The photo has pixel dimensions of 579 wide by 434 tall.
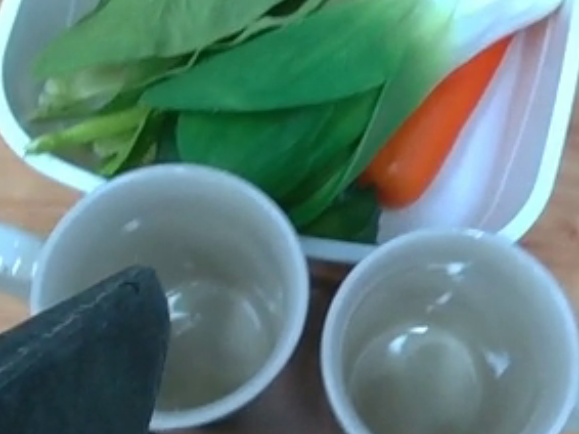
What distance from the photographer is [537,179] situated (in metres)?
0.407

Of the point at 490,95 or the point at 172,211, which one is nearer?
the point at 172,211

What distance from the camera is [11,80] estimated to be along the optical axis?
42.7cm

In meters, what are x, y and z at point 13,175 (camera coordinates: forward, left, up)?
(0.494, 0.144, 0.023)

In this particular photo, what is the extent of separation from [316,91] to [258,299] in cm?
10.8

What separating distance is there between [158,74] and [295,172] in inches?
3.41

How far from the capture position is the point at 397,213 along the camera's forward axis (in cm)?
47.3

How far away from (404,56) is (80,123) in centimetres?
15.3

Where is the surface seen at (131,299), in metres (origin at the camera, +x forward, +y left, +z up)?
(0.128, 0.021, -0.011)

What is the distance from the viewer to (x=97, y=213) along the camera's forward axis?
12.99 inches

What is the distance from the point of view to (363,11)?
41.5cm

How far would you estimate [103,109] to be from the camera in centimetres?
42.7

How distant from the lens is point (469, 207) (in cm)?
47.4

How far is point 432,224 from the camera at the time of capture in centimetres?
47.4

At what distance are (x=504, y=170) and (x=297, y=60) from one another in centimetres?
14.3

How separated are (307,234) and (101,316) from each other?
30.3 centimetres

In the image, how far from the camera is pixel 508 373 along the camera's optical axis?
38.2 centimetres

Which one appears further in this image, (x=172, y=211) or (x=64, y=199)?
(x=64, y=199)

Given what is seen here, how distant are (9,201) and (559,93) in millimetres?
292

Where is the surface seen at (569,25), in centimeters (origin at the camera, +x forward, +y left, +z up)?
(43.2, -14.4, 9.8)
